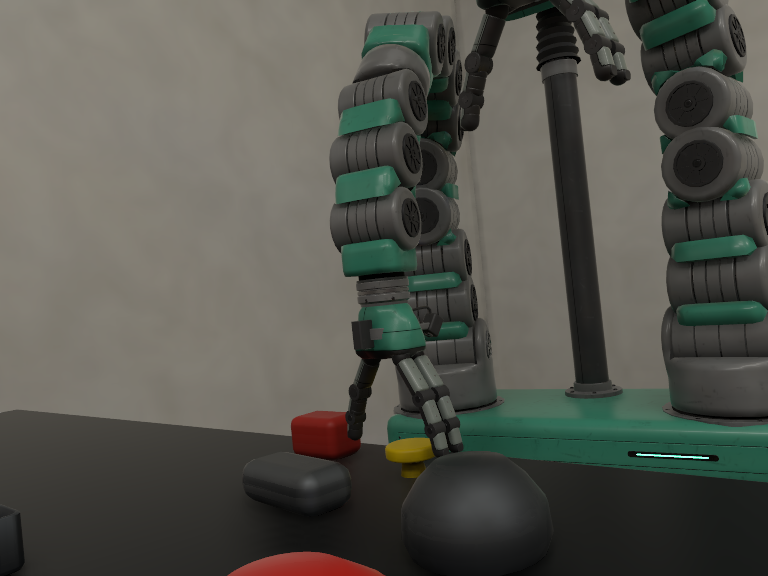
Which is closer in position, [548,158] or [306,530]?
[306,530]

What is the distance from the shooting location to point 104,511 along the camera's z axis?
69.2 centimetres

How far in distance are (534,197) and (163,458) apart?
434.0 cm

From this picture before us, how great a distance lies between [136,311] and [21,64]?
1.123m

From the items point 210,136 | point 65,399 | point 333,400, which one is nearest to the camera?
point 65,399

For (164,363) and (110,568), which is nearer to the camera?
(110,568)

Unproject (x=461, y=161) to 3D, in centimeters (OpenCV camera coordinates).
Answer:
(63.4, -103.5, 511.1)

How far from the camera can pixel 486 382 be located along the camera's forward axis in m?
0.993

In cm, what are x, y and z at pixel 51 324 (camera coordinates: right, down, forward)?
(-136.6, 15.0, 256.7)

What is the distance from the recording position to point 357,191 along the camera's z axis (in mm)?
682

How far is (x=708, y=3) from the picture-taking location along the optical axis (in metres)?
0.760

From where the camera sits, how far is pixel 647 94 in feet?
14.125

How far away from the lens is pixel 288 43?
12.249ft

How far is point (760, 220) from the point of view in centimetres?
74.7

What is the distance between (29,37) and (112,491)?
8.242 ft

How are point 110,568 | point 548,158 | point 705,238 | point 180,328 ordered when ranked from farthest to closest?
point 548,158
point 180,328
point 705,238
point 110,568

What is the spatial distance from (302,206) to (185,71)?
0.970 meters

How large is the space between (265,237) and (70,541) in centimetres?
293.3

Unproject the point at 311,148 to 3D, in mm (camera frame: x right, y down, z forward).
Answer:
(-441, -849, 3805)

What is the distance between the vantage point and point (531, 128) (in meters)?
4.866

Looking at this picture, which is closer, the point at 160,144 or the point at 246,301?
the point at 160,144

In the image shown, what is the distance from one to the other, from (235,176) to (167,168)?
402mm

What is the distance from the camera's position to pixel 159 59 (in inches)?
120.39
